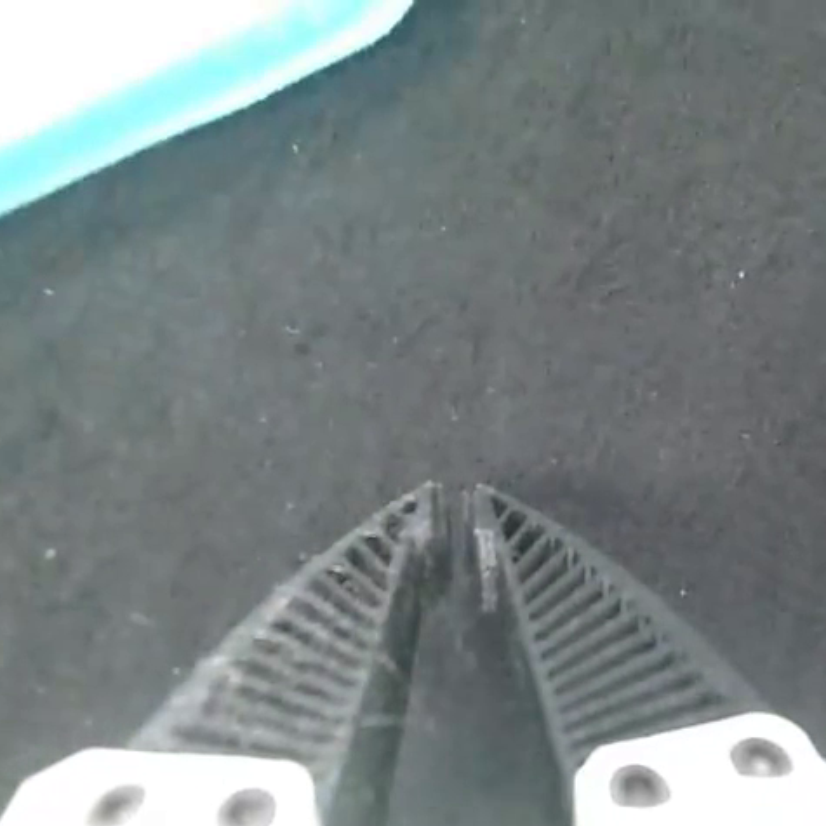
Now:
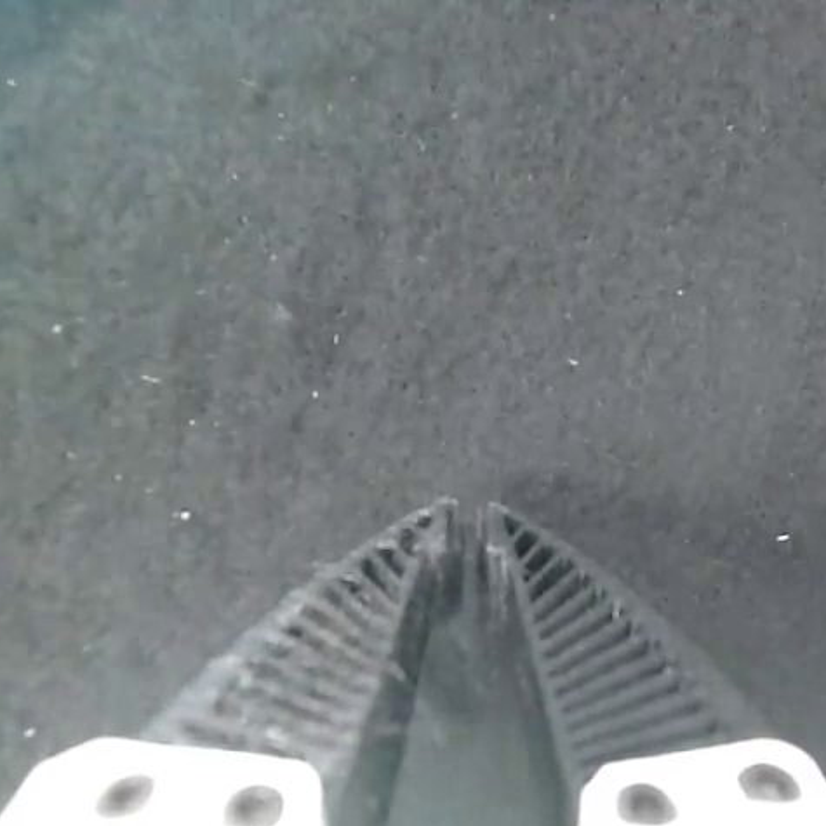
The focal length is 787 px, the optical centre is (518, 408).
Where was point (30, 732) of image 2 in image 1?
out of view
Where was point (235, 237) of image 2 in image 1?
[257, 480]
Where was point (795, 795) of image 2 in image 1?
on the gripper
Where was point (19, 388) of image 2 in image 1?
out of view
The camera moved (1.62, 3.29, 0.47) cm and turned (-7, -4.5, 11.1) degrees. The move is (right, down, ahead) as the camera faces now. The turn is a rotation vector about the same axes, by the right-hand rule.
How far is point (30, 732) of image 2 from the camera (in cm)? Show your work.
Same point in image 1: out of view, so can't triangulate
Depth by eye ≈ 13.1 cm
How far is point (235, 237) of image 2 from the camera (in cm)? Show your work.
Same point in image 1: (257, 480)
Lens distortion: small
Corrected for the turn = (257, 480) rotated by (7, 4.5, -11.1) degrees = (334, 425)
Disparity in y = 425 - 237 = 188 px
Pixels from centre = 425 - 408 = 17 px
Depth = (focal length · move down - pixels from centre · move ahead) / disparity = (787 · 3.29 - 17 · 0.47) / 188 = (2589.23 - 7.99) / 188 = 2581.24 / 188 = 13.7 cm
